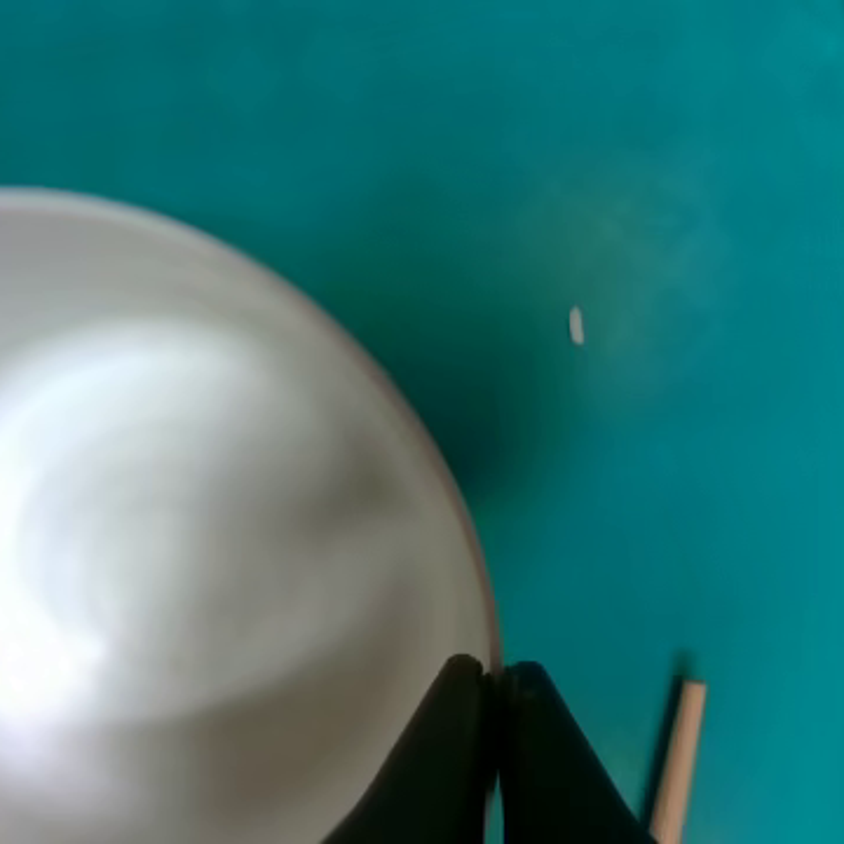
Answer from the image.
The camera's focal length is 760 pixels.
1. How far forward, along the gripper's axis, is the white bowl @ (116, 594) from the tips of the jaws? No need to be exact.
31 mm ahead.
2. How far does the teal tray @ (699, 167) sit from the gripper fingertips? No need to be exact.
96 mm from the fingertips.
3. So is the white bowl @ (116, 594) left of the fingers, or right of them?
Easy: left.
